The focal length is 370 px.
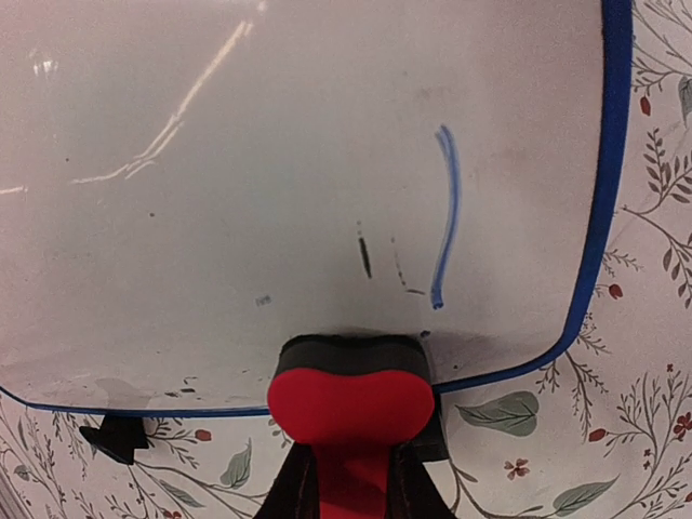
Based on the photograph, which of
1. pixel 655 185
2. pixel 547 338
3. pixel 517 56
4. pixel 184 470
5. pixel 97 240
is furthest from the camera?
pixel 184 470

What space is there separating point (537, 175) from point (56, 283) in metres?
0.12

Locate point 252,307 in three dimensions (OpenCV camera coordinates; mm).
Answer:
(-22, 11, 82)

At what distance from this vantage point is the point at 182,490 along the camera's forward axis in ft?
0.50

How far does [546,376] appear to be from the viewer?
4.97 inches

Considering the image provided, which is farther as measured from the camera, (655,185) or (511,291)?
(655,185)

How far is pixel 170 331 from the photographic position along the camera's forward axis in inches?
3.55

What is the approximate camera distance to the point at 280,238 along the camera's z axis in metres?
0.07

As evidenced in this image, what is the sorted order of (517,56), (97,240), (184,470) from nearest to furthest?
(517,56) → (97,240) → (184,470)

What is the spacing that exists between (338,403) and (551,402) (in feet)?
0.33

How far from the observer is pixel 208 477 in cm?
15.1

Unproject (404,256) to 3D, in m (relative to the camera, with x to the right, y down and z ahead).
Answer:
(0.011, 0.000, 0.072)

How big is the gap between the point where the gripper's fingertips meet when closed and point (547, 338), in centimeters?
6.3

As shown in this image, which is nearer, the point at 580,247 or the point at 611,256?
the point at 580,247

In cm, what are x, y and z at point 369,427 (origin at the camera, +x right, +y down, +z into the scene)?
(0.5, 3.9, 7.9)

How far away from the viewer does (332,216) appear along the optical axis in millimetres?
66

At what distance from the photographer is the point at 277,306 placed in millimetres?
82

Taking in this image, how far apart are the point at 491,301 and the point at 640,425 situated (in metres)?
0.12

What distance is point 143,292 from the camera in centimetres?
8.0

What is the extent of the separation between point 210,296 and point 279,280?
1.8 cm

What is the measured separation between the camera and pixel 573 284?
78 mm

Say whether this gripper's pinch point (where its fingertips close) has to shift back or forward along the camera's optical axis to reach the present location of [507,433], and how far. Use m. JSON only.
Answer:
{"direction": "forward", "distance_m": 0.034}

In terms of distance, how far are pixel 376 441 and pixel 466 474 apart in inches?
3.07

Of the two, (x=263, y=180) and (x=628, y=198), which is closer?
(x=263, y=180)

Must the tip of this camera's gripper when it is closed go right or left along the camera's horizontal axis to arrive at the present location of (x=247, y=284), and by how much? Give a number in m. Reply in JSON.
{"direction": "left", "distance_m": 0.023}

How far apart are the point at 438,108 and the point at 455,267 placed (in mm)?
34

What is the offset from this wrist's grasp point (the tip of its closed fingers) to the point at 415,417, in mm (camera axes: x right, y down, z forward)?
(14, -15, -15)
